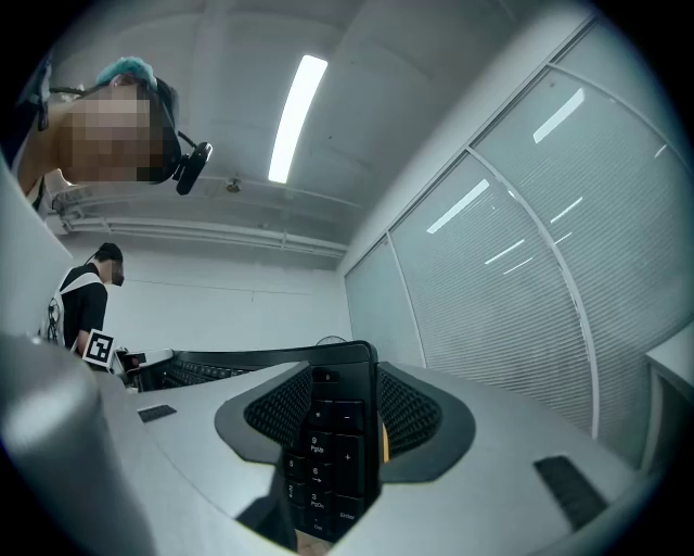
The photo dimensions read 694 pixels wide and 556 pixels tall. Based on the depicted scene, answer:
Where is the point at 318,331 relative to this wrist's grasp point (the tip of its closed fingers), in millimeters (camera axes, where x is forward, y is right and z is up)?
(1451, -287, -471)

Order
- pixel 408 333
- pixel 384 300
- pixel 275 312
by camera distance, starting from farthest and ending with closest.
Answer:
pixel 275 312 > pixel 384 300 > pixel 408 333

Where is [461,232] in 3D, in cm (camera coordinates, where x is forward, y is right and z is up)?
(60.5, 48.1, 19.4)

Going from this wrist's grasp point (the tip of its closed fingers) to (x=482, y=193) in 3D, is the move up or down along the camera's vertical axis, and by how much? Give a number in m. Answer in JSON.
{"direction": "up", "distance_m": 0.386}

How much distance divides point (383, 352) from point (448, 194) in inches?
41.08

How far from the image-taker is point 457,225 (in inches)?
24.26

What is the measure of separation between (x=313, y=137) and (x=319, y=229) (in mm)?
1079

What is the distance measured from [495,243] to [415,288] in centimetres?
44.1

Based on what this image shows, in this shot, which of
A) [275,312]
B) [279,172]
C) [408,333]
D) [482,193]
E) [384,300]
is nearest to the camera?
[482,193]

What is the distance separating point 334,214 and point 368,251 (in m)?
1.111

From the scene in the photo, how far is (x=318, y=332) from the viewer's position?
155.5cm

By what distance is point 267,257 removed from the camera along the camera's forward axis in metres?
1.695

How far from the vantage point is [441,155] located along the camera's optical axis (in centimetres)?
60.7

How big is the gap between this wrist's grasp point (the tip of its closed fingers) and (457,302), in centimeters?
72.9

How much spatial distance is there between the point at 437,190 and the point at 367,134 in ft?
3.795

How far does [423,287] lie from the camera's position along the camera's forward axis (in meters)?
0.802

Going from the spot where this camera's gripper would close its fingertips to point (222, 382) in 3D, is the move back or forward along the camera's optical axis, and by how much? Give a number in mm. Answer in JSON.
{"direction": "back", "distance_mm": 50}

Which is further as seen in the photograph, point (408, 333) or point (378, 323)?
point (378, 323)

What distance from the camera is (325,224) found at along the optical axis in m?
2.136

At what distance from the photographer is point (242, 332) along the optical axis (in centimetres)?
134.8

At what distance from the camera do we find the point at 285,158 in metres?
1.174

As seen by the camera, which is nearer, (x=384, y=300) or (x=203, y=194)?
(x=384, y=300)

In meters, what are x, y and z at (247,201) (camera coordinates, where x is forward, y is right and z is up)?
(1.574, -1.124, 0.862)

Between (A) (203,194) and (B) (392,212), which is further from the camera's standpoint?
(A) (203,194)

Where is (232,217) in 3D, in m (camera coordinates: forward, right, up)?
(1.643, -1.365, 0.718)

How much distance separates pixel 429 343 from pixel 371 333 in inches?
20.33

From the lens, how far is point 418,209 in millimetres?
781
